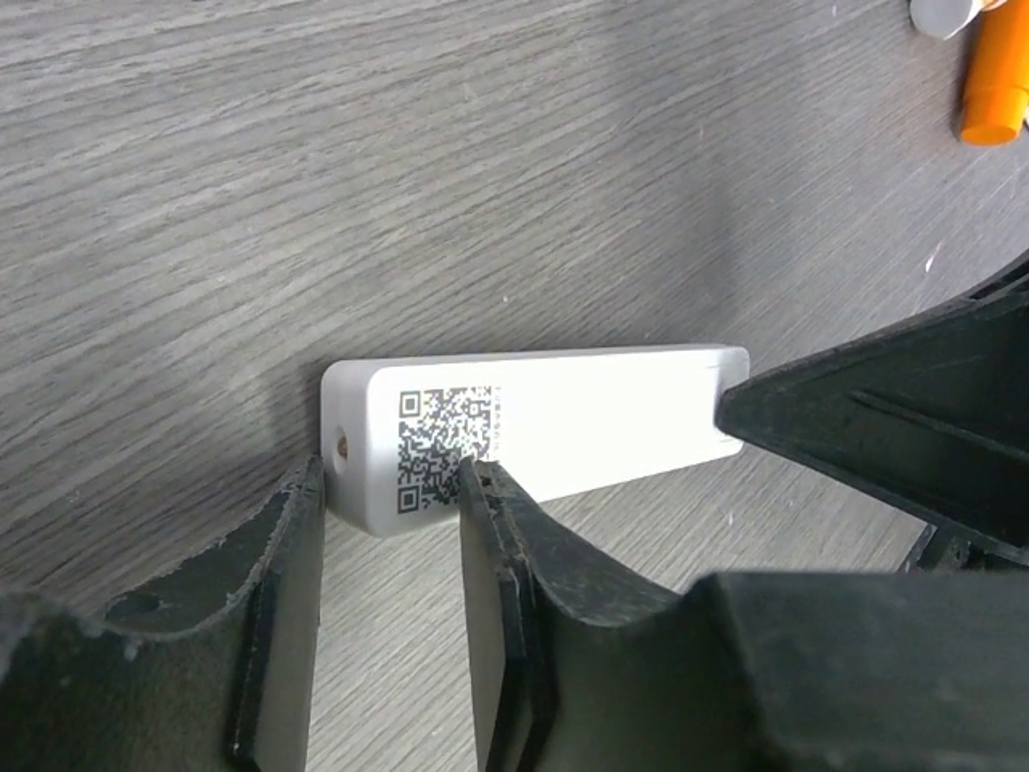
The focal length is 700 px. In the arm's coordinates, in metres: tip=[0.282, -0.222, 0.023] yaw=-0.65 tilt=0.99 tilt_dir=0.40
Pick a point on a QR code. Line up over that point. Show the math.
QR code: at (449, 417)
Where the gripper would land: (403, 473)
Gap right in the image ≈ 0.007 m
Gap up in the image ≈ 0.012 m
Image right, in the arm's axes = (cos(yaw), sin(yaw)) = (cos(-0.65), sin(-0.65)) = (0.796, -0.605)
Image up, in the arm's axes = (-sin(yaw), cos(yaw)) = (0.605, 0.796)
Move = gap right × image right + gap up × image up = 0.007 × (0.796, -0.605) + 0.012 × (0.605, 0.796) = (0.013, 0.005) m
Target = tip + move = (0.282, -0.222) + (0.013, 0.005) = (0.295, -0.217) m
Distance to move = √(0.013² + 0.005²) = 0.014 m
Lined up before moving (within 0.02 m)? 0.014 < 0.02, so yes
